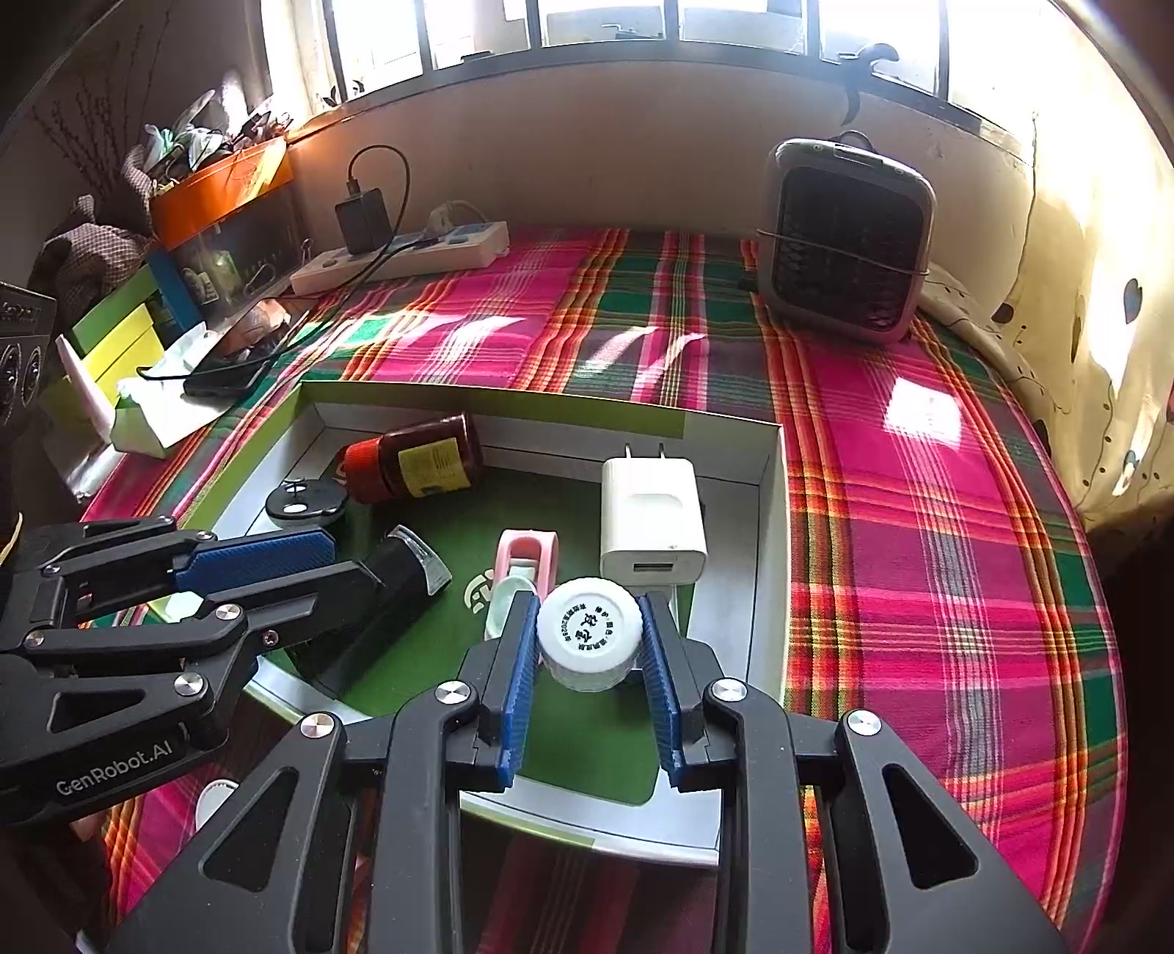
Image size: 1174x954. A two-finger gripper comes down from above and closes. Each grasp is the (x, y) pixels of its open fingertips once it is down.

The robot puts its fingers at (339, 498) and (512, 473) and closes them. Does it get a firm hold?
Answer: Yes

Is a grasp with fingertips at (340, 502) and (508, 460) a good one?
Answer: Yes

